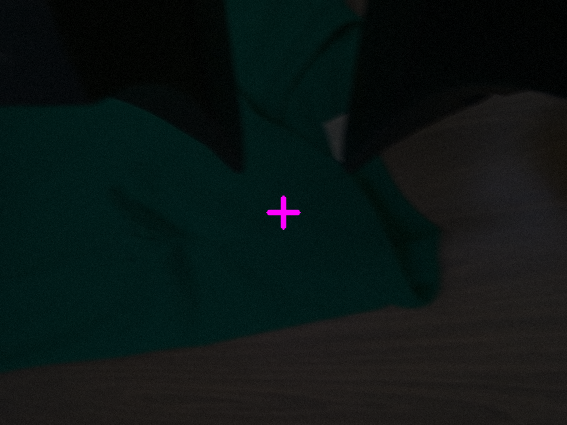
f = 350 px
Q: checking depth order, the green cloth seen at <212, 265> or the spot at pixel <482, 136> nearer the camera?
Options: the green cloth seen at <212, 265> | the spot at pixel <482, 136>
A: the spot at pixel <482, 136>
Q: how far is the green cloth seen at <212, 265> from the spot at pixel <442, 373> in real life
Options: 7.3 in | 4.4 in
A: 7.3 in
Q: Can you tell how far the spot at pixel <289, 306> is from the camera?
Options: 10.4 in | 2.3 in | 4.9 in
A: 10.4 in
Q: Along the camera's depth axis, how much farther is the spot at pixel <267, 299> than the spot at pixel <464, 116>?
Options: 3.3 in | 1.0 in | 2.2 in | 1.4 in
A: 2.2 in
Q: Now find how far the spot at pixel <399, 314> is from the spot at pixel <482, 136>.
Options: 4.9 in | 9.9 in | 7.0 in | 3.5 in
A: 4.9 in
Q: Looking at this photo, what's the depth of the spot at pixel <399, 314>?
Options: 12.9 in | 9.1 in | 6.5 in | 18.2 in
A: 9.1 in
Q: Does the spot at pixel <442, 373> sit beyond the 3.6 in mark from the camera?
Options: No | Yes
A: Yes
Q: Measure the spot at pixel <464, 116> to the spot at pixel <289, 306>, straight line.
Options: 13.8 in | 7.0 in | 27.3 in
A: 7.0 in
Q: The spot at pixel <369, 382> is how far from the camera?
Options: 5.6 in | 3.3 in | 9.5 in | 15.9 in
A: 9.5 in
